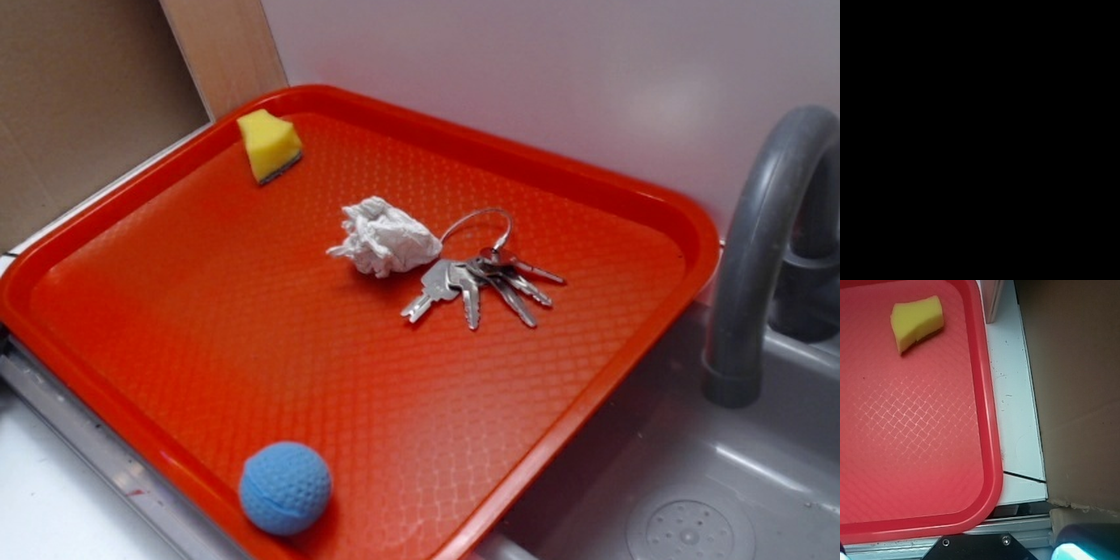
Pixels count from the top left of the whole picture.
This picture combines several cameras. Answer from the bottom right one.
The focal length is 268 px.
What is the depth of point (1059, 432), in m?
0.244
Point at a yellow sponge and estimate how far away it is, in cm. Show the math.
Location: (915, 324)
Endpoints: (892, 330), (943, 317)
Span in pixels = sqrt((943 - 892)**2 + (330 - 317)**2) = 53 px
Physical span ~ 5.5 cm
Depth = focal length * physical span / span in pixels = 268 * 5.5 / 53 = 27.8 cm
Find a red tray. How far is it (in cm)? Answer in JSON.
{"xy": [979, 459], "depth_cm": 28.7}
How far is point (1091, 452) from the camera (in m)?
0.196
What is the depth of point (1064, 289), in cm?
20.0
